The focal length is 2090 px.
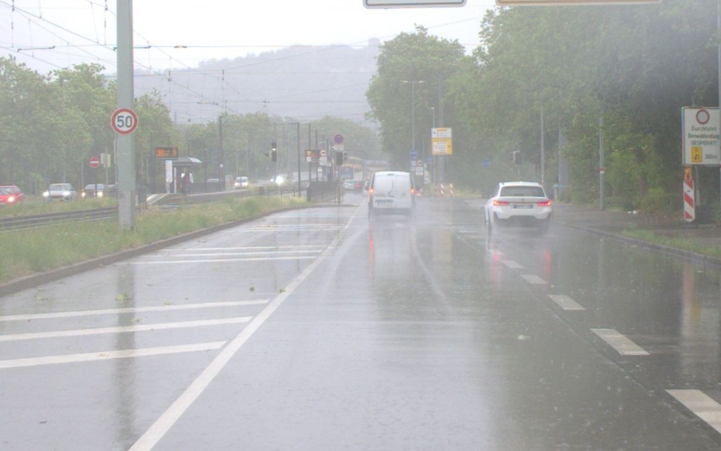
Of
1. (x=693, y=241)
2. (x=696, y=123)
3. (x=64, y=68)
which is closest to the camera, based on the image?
(x=693, y=241)

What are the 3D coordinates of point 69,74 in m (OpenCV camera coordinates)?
(-6.36, -3.27, 45.94)

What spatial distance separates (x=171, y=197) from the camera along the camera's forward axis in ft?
153

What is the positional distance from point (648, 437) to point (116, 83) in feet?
46.2

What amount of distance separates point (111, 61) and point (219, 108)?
2569 millimetres

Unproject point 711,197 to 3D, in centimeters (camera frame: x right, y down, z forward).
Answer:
(943, -74, 5584)

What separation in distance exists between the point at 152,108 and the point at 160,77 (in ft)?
2.54

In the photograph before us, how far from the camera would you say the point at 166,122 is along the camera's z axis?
46.4m

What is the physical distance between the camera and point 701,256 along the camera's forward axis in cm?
4563

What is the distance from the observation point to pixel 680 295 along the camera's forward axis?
4582 cm

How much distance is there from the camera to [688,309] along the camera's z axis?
45.7 metres

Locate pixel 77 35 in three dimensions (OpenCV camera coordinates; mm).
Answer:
(-6204, -4151, 46146)

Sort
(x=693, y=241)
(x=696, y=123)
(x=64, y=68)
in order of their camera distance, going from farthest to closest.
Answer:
(x=696, y=123), (x=64, y=68), (x=693, y=241)

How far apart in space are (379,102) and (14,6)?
27.0 feet

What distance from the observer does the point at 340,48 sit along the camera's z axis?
45938 millimetres

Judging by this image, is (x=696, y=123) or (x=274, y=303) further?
(x=696, y=123)

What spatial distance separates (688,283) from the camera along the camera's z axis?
45.6 m

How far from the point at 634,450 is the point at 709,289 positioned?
1118 cm

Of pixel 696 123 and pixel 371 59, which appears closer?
pixel 371 59

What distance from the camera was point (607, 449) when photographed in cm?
4601

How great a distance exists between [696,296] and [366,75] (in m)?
14.7

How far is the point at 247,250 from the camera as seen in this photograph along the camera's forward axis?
46.2m
